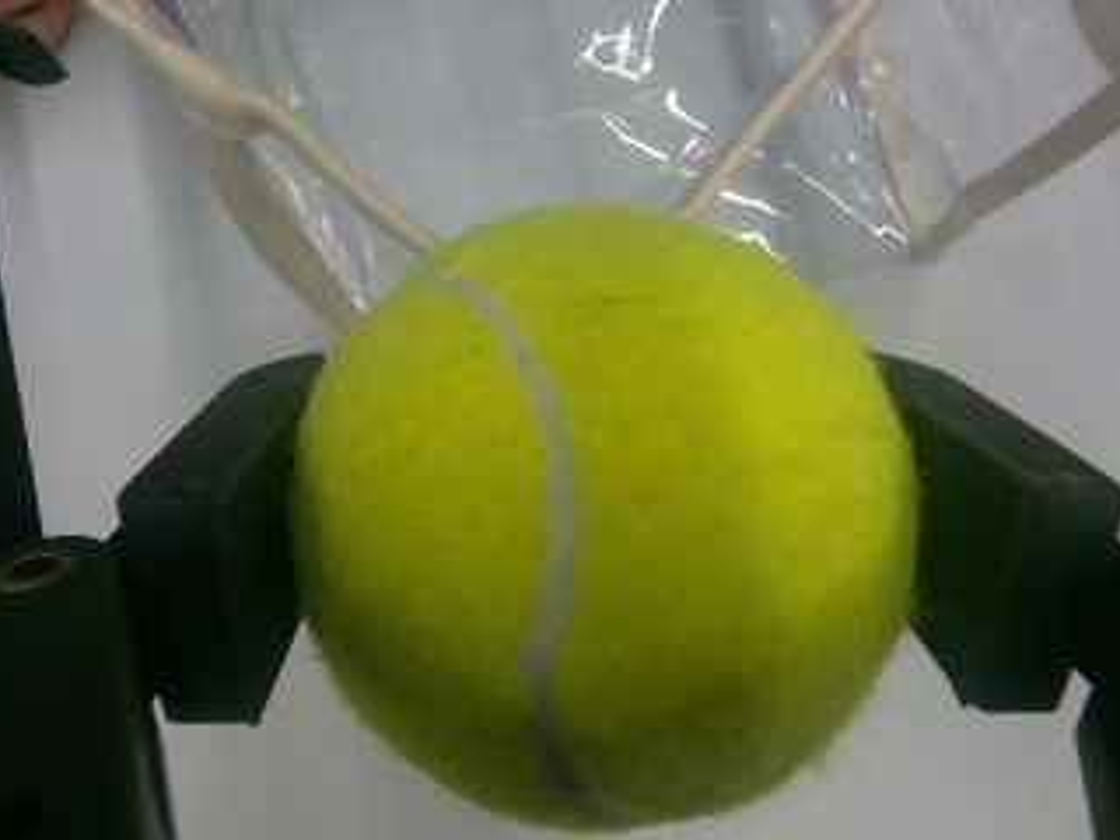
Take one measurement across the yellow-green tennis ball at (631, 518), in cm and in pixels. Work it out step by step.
Actual size ≈ 6.5 cm
Endpoints: (295, 518), (915, 518)
Apparent size = 915 - 295 = 620 px
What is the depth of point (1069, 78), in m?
0.321
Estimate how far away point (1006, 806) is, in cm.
29.0
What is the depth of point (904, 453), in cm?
8.1
